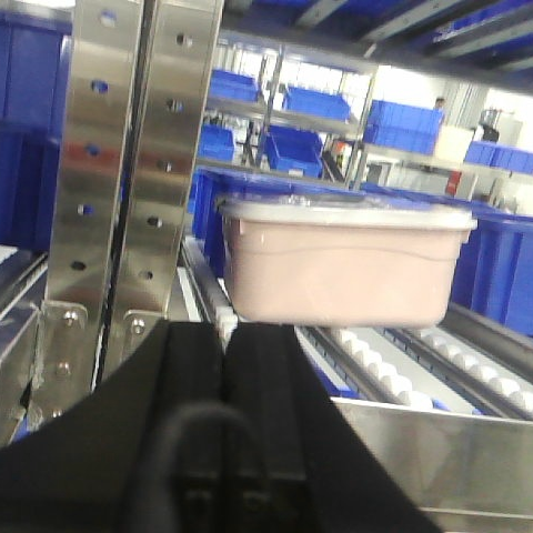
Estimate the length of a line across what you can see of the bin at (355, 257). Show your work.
True size ≈ 27.2 cm
Edge pixels: (225, 256), (457, 259)
Apparent size = sqrt((457 - 225)^2 + (259 - 256)^2) = 232 px
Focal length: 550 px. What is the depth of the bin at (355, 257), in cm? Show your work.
Distance = focal length * true size / apparent size = 550 * 27.2 / 232 = 64.5 cm
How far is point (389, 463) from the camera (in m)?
0.412
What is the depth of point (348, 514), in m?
0.061
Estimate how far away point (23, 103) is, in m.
0.776
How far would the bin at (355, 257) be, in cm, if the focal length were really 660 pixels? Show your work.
Distance = focal length * true size / apparent size = 660 * 27.2 / 232 = 77.4 cm
